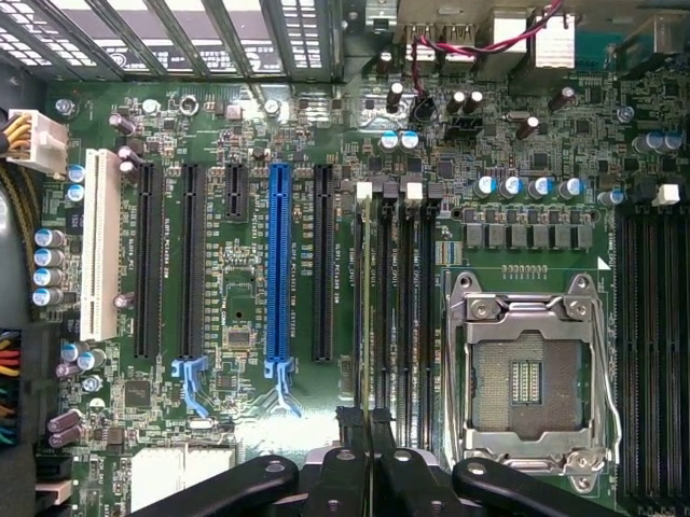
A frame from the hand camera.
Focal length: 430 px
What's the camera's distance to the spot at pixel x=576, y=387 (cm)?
19.8
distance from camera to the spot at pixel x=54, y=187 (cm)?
20.1
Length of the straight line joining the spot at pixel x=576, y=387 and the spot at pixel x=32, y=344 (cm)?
24.5
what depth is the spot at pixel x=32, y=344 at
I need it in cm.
18.1
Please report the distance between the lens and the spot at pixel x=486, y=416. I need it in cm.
19.6
